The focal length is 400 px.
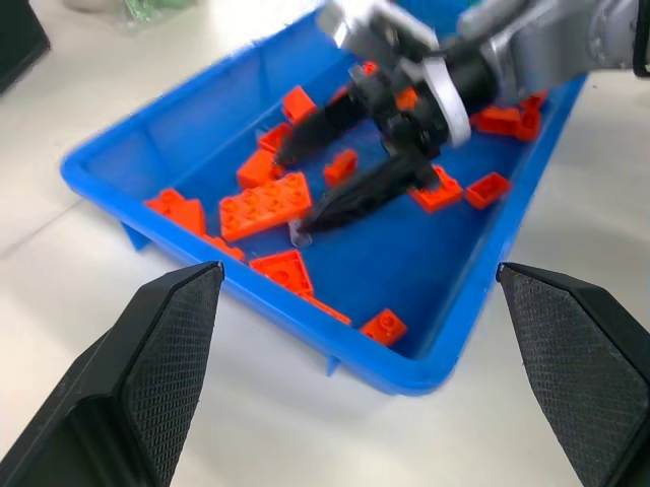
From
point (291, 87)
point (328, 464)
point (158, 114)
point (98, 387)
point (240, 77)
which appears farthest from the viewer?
point (291, 87)

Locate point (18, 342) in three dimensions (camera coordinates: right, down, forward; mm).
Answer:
(-171, 54, 222)

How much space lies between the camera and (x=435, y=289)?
9.27 inches

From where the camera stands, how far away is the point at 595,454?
0.064m

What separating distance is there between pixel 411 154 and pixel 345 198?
4.4 centimetres

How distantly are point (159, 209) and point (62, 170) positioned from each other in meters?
0.058

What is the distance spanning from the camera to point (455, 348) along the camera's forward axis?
0.152m

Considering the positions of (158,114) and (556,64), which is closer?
(556,64)

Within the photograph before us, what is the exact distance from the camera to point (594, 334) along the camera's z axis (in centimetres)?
6.7

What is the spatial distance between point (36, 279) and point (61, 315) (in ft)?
0.114

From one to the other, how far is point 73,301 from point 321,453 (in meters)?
0.170

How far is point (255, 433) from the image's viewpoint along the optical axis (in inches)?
7.51

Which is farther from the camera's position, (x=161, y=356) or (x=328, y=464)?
(x=328, y=464)

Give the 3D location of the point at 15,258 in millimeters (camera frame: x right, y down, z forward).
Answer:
(-199, 7, 255)

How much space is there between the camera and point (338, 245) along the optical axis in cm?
25.8

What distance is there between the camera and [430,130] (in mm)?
224

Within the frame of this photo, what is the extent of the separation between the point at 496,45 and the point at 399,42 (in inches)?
2.13

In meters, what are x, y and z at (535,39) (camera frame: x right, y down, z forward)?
(0.116, -0.114, 0.215)

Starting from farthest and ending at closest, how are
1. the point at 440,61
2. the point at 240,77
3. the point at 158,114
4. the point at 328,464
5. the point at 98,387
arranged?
the point at 240,77
the point at 158,114
the point at 440,61
the point at 328,464
the point at 98,387

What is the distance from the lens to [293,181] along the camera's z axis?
0.867 ft

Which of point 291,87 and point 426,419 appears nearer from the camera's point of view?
point 426,419

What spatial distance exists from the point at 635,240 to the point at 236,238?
265 mm

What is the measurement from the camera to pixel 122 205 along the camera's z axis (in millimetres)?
206
